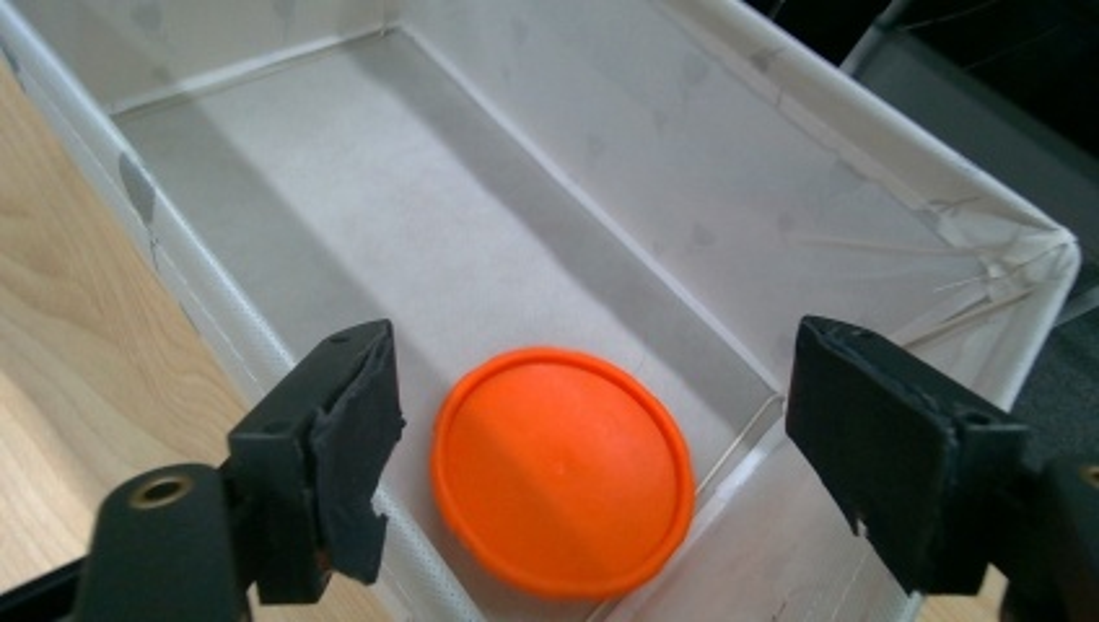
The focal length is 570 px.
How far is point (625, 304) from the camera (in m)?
0.399
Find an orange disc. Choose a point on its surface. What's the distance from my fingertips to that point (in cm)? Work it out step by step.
Where the fingertips would meet: pixel (593, 343), depth ≈ 11.2 cm
Orange disc: pixel (561, 467), depth ≈ 29.7 cm
Forward = object depth − fingertip depth = 29.7 − 11.2 = 18.5 cm
Right of the fingertips ≈ -0.2 cm
Down from the fingertips ≈ 7.6 cm
Straight-line distance = √(forward² + right² + down²) = √(18.5² + (-0.2)² + 7.6²) = 20.0 cm
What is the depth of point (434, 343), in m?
0.355
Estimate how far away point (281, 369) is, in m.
0.132
